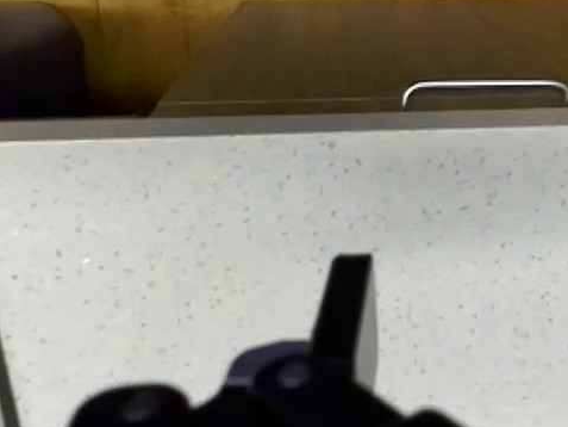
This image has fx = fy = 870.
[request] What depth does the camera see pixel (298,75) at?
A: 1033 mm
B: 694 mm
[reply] B
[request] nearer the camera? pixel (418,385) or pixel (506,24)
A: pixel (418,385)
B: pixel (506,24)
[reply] A
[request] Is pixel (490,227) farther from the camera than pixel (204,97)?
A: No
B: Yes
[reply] A
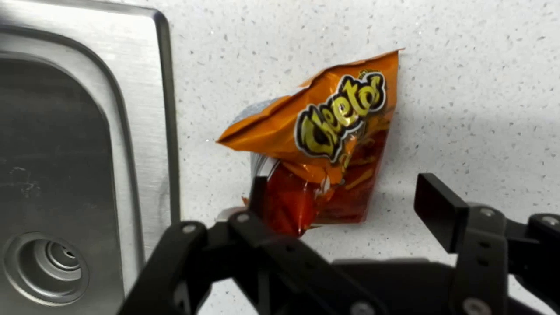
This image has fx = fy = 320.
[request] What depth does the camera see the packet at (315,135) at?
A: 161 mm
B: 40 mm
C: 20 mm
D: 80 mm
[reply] A
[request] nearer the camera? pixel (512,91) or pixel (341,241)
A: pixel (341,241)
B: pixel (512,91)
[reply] B
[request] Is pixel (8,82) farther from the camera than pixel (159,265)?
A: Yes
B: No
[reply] A
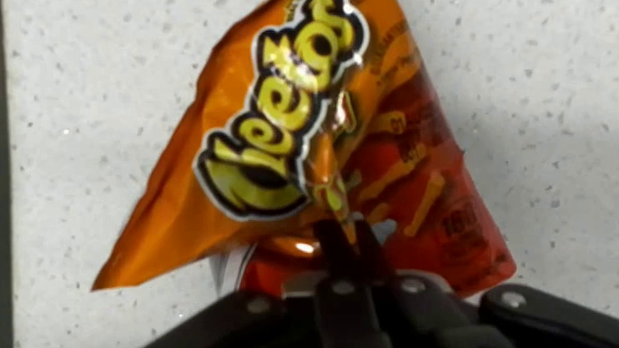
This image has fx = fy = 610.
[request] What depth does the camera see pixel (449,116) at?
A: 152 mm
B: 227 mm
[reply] B
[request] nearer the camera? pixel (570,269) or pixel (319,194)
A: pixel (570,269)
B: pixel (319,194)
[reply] B
